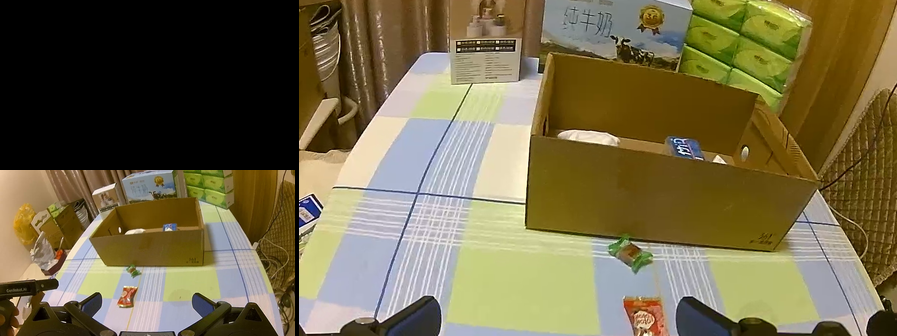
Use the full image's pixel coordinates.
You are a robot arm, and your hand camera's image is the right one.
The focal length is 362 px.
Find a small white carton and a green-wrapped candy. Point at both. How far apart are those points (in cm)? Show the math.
Small white carton: pixel (488, 32), depth ≈ 58.4 cm
Green-wrapped candy: pixel (629, 251), depth ≈ 40.1 cm
Difference in the image plane ≈ 42.3 cm
Depth difference = 58.4 − 40.1 = 18.3 cm
Distance = √(difference in the image plane² + depth difference²) = √(42.3² + 18.3²) = 46.1 cm
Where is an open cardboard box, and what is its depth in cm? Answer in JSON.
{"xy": [666, 200], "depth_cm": 37.7}
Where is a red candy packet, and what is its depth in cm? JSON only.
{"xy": [646, 327], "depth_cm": 32.8}
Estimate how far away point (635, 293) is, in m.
0.377
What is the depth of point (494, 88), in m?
0.649
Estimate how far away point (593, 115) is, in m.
0.546
